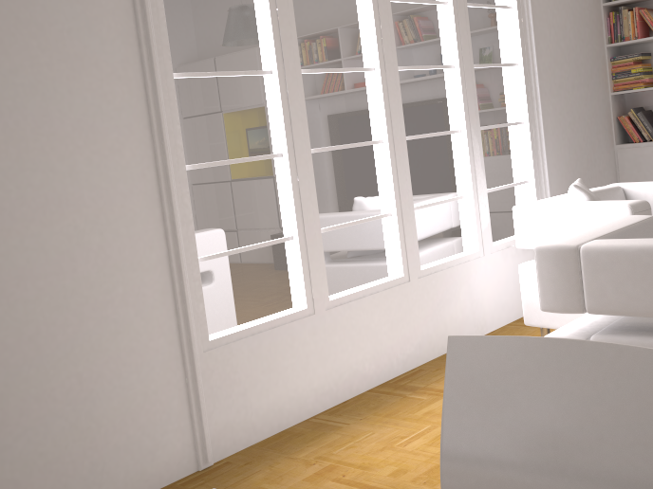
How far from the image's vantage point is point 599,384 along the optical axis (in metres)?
1.49

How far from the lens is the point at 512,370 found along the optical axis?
5.28 ft

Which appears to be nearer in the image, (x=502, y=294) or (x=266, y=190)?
(x=266, y=190)

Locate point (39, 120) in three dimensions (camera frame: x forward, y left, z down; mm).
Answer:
(3109, 1069, -461)

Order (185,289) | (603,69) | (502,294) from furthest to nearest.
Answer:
(603,69)
(502,294)
(185,289)

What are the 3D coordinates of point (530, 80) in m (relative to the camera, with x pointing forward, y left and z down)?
(5.84, -1.42, -1.15)

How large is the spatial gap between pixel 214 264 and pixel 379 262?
118 cm

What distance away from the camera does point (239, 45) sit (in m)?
3.91

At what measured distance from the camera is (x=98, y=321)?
130 inches

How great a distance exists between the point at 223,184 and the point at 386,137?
1204mm

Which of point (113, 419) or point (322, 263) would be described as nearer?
point (113, 419)

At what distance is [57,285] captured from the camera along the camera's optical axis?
3164 mm

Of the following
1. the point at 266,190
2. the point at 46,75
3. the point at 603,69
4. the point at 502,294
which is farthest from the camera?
the point at 603,69

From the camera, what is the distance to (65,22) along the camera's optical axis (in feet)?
10.5

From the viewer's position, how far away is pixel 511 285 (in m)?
5.62

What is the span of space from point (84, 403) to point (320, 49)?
7.02ft

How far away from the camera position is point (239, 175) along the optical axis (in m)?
3.91

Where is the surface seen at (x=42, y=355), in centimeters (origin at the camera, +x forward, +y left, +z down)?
(312, 105, 41)

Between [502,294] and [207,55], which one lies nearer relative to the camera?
[207,55]

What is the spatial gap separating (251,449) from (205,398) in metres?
0.35

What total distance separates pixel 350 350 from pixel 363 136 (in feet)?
3.79

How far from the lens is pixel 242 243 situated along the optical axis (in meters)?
3.92

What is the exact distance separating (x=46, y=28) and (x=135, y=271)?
101 cm
